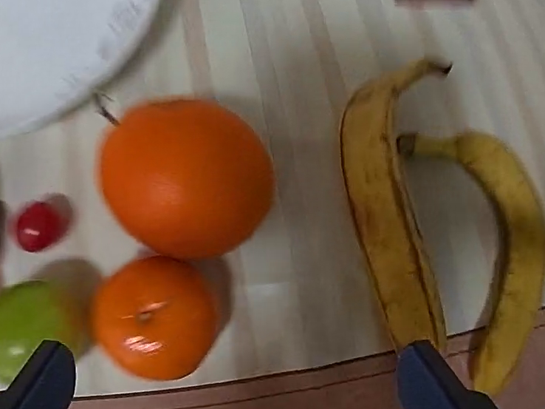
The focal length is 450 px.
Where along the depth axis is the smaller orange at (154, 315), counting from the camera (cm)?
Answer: 20.9 cm
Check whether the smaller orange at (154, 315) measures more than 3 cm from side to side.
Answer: yep
